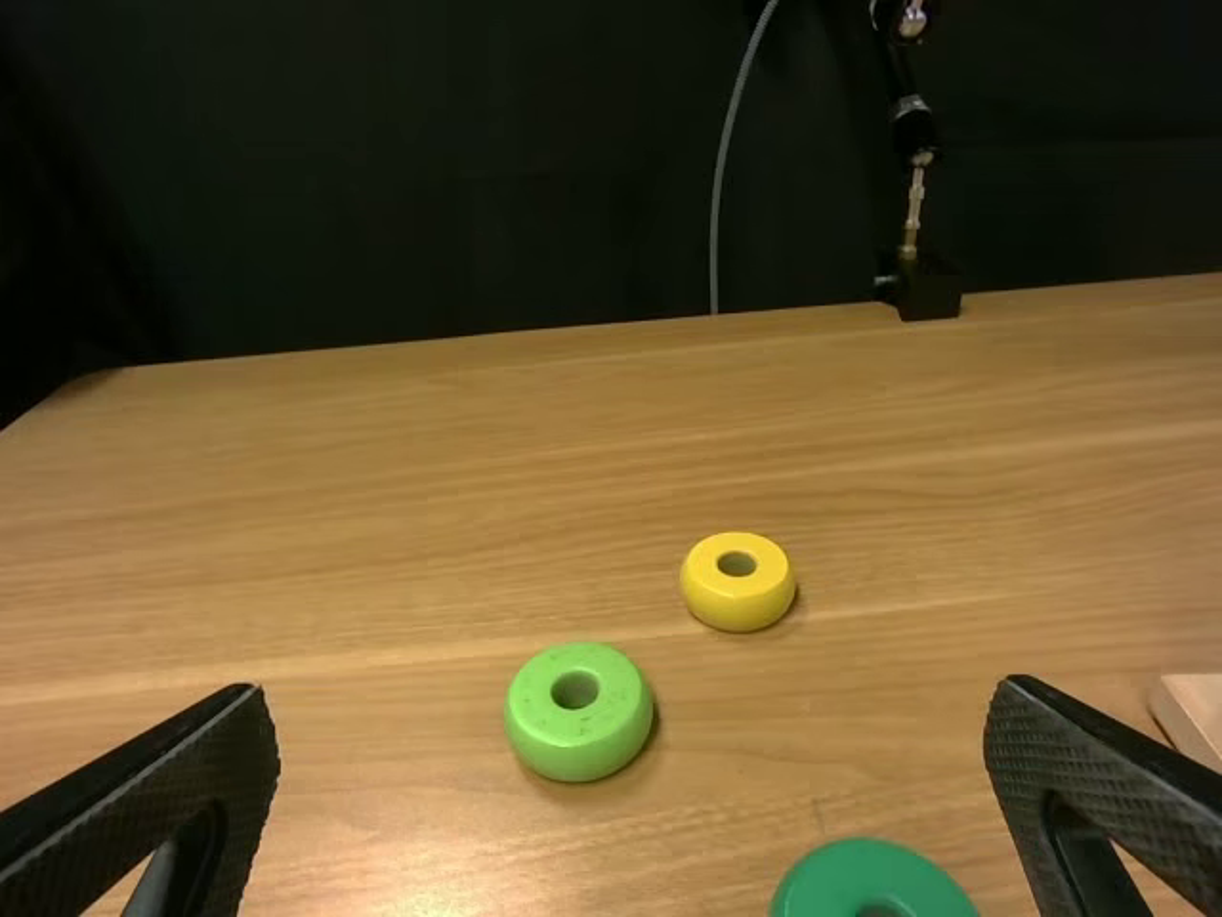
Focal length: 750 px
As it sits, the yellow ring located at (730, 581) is 2.0 cm tall.
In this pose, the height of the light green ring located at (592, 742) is 2.1 cm.
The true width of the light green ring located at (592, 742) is 5.1 cm.
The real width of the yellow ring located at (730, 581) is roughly 4.7 cm.
